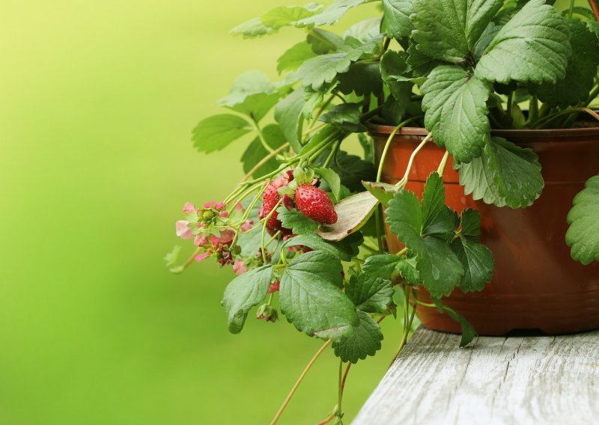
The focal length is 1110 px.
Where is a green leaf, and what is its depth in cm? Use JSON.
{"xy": [457, 111], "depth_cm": 59.6}
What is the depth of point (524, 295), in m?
0.667
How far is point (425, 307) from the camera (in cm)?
70.5
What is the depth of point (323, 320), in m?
0.581
